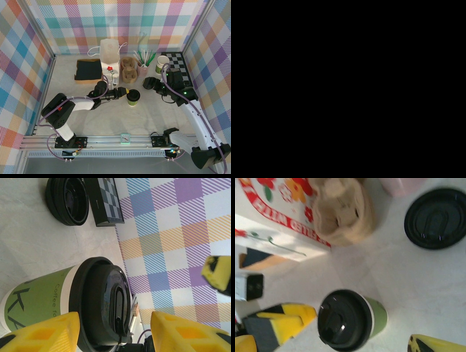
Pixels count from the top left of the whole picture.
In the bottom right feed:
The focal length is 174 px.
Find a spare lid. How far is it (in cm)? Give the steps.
Location: (438, 218)
Opposite edges: (437, 188), (437, 249)
Span in the image = 249 − 188 = 61 px
Physical span ≈ 8.8 cm
Distance = focal length × physical span / span in the image = 174 × 8.8 / 61 = 25.1 cm
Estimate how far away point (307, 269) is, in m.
0.464
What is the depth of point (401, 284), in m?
0.316
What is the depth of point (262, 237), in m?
0.322
